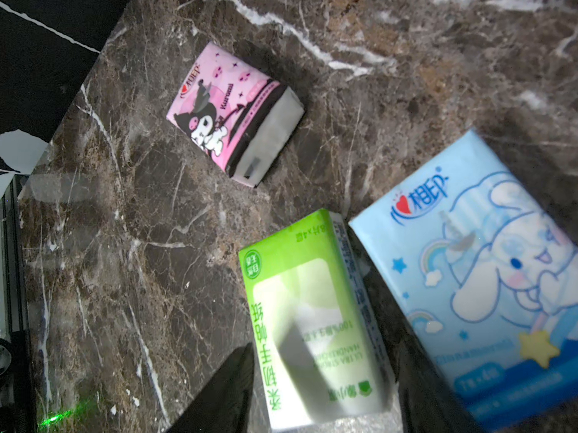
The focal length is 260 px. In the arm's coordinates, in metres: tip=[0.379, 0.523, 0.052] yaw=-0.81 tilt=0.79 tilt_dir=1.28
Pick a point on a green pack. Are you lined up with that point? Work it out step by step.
Green pack: pixel (308, 311)
Spot straight below the gripper: (326, 354)
Offset right in the picture ≈ -0.007 m
Offset up in the picture ≈ 0.014 m
Picture right, in the arm's axes = (cos(yaw), sin(yaw)) = (cos(-0.81), sin(-0.81)) = (0.689, -0.724)
Picture up, in the arm's axes = (-sin(yaw), cos(yaw)) = (0.724, 0.689)
Move = offset right · picture right + offset up · picture up = -0.007 · (0.689, -0.724) + 0.014 · (0.724, 0.689) = (0.005, 0.015) m
Goal = tip + move = (0.379, 0.523) + (0.005, 0.015) = (0.384, 0.538) m
Length of the move = √(0.005² + 0.015²) = 0.016 m
Lined up (within 0.02 m)? 0.016 < 0.02, so yes
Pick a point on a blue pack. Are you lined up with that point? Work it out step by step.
Blue pack: pixel (495, 283)
Spot straight below the gripper: (326, 354)
Offset right in the picture ≈ 0.057 m
Offset up in the picture ≈ 0.026 m
Picture right, in the arm's axes = (cos(yaw), sin(yaw)) = (cos(-0.81), sin(-0.81)) = (0.689, -0.724)
Picture up, in the arm's axes = (-sin(yaw), cos(yaw)) = (0.724, 0.689)
Move = offset right · picture right + offset up · picture up = 0.057 · (0.689, -0.724) + 0.026 · (0.724, 0.689) = (0.058, -0.023) m
Goal = tip + move = (0.379, 0.523) + (0.058, -0.023) = (0.437, 0.500) m
Length of the move = √(0.058² + (-0.023)²) = 0.062 m
Lined up (within 0.02 m)? 0.062 ≥ 0.02, so no
